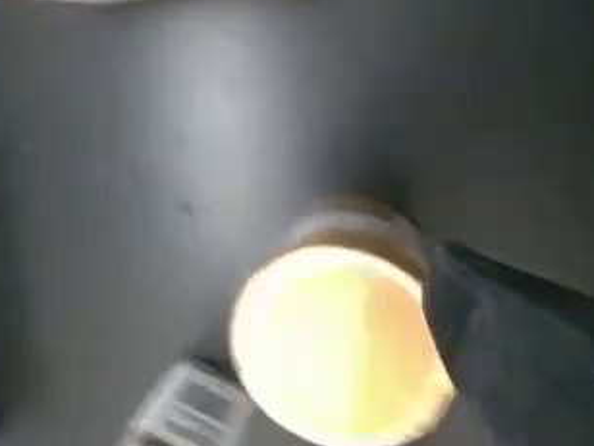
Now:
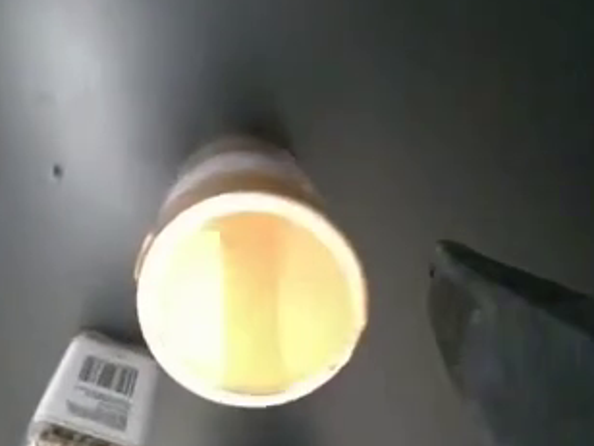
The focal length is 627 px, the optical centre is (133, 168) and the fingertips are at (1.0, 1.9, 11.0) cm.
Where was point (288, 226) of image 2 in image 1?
[383, 285]
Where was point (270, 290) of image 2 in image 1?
[362, 343]
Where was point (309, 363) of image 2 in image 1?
[394, 417]
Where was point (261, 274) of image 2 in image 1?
[354, 326]
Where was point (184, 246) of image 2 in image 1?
[283, 292]
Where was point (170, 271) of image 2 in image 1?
[269, 313]
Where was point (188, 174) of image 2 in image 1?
[301, 226]
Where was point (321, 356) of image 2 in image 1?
[406, 411]
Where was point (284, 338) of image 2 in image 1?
[372, 390]
